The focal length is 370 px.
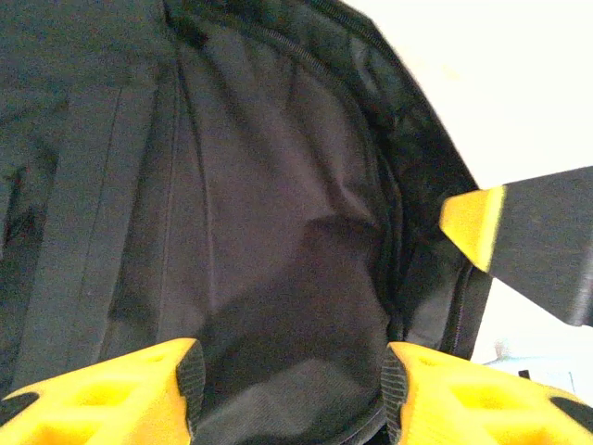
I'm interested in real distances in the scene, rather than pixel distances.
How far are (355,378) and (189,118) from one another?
199 millimetres

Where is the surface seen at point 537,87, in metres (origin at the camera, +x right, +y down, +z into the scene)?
(0.252, -0.141, 0.367)

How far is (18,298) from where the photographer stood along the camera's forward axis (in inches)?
7.93

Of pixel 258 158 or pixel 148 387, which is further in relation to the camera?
pixel 258 158

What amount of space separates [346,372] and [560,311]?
125 millimetres

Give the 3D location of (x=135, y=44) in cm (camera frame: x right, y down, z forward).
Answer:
(-10.0, -11.6, 23.3)

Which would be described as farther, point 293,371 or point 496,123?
point 496,123

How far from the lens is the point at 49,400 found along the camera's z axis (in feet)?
0.21

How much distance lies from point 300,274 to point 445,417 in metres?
0.18

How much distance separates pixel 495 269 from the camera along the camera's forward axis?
14.3 cm

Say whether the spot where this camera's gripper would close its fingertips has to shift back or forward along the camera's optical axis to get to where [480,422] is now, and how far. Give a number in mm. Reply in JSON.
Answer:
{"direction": "back", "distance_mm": 36}

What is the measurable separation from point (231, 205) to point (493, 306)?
265 mm

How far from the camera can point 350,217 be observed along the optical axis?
0.25 metres

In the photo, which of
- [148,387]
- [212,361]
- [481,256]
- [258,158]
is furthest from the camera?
[258,158]

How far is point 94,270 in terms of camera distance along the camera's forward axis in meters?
0.20

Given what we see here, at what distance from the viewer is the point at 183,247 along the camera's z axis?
0.23 meters

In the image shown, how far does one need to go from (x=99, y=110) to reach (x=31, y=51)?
0.05 metres

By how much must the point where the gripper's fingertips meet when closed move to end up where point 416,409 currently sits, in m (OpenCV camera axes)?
(0.024, 0.002, -0.023)

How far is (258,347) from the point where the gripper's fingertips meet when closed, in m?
0.14

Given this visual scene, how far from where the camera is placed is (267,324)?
228 mm

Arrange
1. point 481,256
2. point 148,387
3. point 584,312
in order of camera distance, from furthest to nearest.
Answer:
point 481,256 → point 584,312 → point 148,387

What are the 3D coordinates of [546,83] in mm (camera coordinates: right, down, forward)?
(262, -145, 369)

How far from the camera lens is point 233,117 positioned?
0.831 ft

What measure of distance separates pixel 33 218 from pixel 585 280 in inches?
10.44

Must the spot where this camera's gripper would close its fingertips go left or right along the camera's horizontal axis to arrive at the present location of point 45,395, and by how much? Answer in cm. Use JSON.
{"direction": "left", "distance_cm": 4.4}

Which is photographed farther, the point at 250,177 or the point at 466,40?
the point at 466,40

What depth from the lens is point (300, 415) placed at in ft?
0.66
